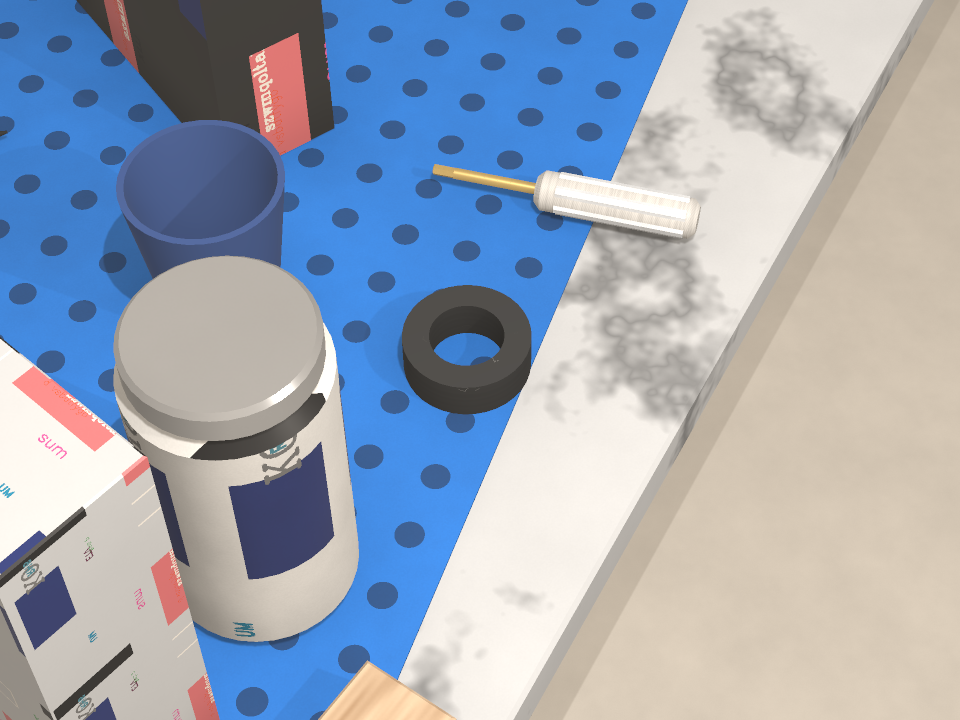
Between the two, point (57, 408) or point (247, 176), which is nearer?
point (57, 408)

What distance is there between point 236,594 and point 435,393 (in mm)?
137

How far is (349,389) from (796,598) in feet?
2.480

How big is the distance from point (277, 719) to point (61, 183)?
29.8 centimetres

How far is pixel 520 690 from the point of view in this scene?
0.700 m

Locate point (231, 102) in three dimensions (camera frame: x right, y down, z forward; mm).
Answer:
(-111, -115, 821)

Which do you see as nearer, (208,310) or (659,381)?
(208,310)

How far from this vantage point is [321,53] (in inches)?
32.88

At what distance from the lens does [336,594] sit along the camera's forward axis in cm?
70.8

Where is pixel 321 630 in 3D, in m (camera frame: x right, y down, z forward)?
(-0.062, 0.105, 0.715)

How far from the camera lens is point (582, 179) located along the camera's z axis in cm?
82.9

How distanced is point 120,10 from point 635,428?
12.69 inches

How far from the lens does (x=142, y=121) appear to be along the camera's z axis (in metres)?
0.881

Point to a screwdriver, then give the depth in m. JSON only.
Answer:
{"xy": [598, 200], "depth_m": 0.824}

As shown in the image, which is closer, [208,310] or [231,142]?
[208,310]

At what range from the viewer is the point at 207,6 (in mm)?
773

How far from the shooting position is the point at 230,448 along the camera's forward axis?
0.606 m

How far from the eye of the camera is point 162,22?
827 millimetres
